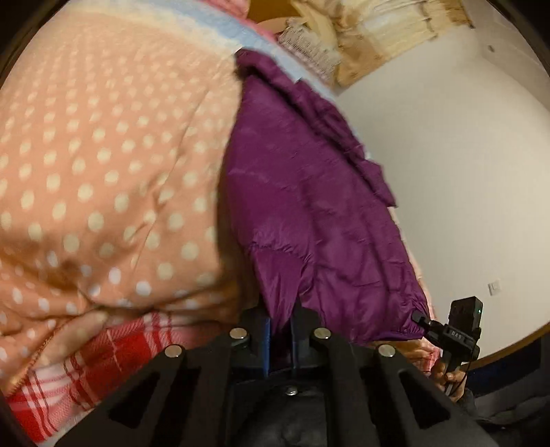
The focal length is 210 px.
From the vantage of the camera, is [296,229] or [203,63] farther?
[203,63]

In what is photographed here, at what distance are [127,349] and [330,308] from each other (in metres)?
0.17

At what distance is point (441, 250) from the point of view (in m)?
1.11

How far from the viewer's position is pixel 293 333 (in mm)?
81

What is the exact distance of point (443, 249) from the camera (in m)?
1.10

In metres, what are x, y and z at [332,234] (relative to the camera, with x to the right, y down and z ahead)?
(0.053, -0.003, 0.195)

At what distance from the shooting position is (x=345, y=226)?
0.738 ft

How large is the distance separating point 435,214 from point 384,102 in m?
1.35

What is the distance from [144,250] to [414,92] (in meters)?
2.56

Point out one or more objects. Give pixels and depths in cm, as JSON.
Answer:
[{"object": "purple puffy jacket", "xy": [303, 206], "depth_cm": 17.4}, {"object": "spotted orange blanket", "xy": [103, 155], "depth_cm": 8.7}]

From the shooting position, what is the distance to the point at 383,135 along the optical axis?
174.2cm

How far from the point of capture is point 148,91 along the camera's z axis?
0.404 feet

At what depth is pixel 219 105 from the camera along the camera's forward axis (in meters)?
0.17

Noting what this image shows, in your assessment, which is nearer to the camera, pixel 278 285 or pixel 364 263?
pixel 278 285

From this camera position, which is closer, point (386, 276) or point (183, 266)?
point (183, 266)

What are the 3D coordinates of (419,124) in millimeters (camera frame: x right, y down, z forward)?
(1333, -1049, 1434)

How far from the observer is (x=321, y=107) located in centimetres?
34.0

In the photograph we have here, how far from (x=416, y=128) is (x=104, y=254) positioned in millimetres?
2204
